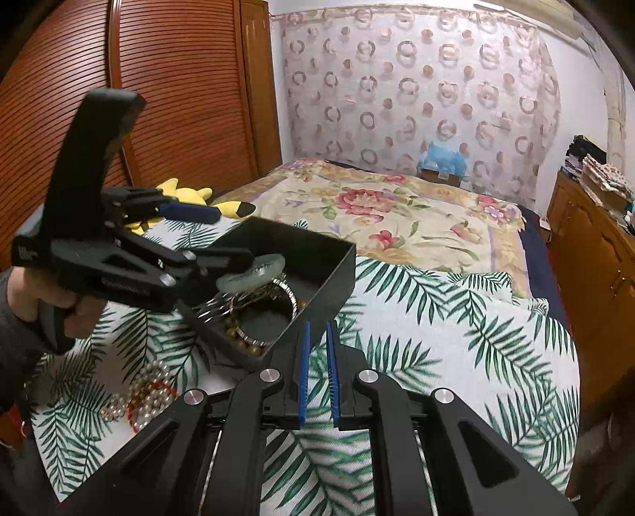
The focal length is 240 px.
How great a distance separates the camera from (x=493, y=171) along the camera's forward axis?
1.385m

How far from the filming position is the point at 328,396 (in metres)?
0.165

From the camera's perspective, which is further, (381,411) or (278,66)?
(278,66)

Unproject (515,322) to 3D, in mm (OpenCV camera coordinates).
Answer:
(205, 56, 185)

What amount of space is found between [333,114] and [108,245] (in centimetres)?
215.1

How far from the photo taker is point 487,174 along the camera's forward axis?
1433 mm

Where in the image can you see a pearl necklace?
[147, 393]

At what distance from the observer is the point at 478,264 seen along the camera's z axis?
0.667 meters

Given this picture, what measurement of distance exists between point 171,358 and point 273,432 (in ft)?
0.401

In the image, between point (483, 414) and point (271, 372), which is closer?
point (271, 372)

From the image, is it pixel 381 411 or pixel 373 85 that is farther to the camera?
pixel 373 85

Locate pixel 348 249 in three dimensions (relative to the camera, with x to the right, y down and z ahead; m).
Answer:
(0.027, -0.016, 0.209)

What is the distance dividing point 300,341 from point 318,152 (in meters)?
2.274

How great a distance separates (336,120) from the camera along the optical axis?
71.44 inches

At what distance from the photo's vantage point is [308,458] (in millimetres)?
128

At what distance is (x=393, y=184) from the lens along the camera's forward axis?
115.9 centimetres

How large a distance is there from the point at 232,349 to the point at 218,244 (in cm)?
12.5

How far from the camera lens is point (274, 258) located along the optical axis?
0.755 feet
